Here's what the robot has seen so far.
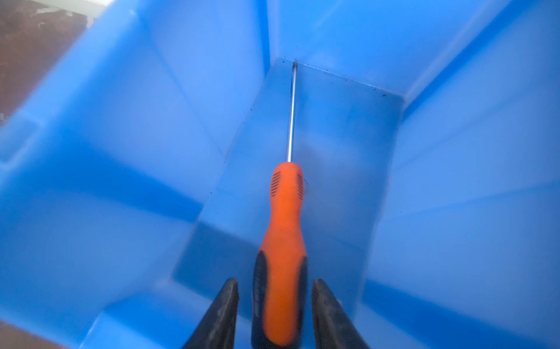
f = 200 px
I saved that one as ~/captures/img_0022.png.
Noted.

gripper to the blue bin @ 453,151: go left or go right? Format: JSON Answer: {"answer": "right"}
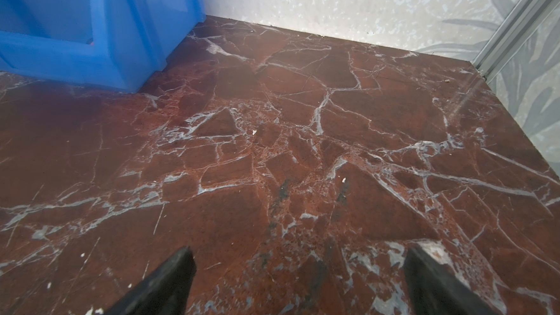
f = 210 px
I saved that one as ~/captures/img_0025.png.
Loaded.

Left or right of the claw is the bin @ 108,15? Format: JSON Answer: {"answer": "left"}
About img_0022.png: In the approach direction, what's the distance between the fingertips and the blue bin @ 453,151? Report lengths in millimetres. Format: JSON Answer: {"answer_mm": 30}
